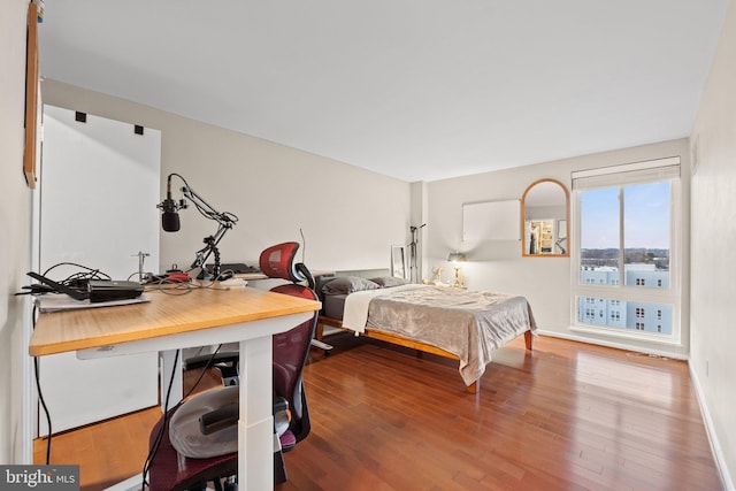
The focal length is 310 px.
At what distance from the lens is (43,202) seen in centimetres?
212

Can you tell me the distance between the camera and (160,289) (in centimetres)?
135

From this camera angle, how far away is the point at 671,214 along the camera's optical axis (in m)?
3.68

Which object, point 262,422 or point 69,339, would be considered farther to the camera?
point 262,422

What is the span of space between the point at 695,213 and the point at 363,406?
11.9 feet

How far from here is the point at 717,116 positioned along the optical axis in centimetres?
202

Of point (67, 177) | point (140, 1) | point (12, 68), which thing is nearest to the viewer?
point (12, 68)

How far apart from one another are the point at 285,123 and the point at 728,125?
10.8 feet

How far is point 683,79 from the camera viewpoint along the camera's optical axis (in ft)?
7.82

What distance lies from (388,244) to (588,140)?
312 centimetres

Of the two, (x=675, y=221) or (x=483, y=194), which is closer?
(x=675, y=221)

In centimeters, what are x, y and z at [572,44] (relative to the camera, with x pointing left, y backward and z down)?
(-130, -199, -128)

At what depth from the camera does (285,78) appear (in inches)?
95.8

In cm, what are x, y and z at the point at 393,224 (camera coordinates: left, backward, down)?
(-47, -566, -37)

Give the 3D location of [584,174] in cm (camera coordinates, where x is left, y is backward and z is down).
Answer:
(-292, -423, -96)

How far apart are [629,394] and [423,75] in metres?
3.15

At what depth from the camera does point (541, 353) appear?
3.75m

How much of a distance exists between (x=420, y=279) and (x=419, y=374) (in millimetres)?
2833

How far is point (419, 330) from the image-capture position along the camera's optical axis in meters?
3.12

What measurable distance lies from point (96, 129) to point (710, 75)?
176 inches

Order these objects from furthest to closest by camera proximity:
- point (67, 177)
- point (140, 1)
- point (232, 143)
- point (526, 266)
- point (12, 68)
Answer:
point (526, 266)
point (232, 143)
point (67, 177)
point (140, 1)
point (12, 68)

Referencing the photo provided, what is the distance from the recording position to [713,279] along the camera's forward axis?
207 cm

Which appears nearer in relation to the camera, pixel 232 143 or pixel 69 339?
pixel 69 339
